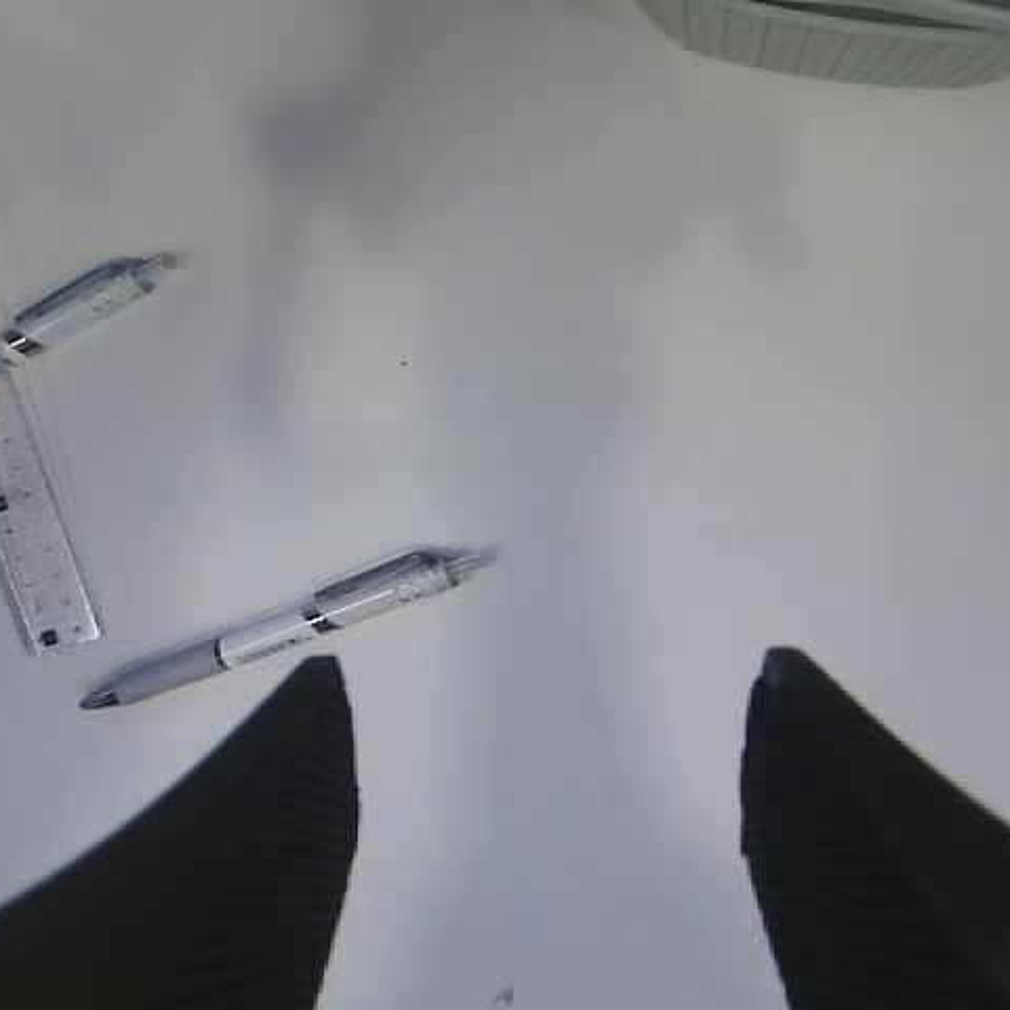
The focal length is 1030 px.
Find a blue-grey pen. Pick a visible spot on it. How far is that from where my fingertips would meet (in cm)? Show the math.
Where the fingertips would meet: pixel (541, 681), depth ~ 12.1 cm
Blue-grey pen: pixel (413, 577), depth ~ 34.4 cm
Forward = object depth - fingertip depth = 34.4 - 12.1 = 22.3 cm
Right of the fingertips ~ -4.5 cm
Down from the fingertips ~ 1.2 cm
Total distance = sqrt(forward**2 + right**2 + down**2) = sqrt(22.3**2 + (-4.5)**2 + 1.2**2) = 22.8 cm
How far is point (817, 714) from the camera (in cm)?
10.0
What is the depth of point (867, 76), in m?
0.32
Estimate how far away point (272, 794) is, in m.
0.09
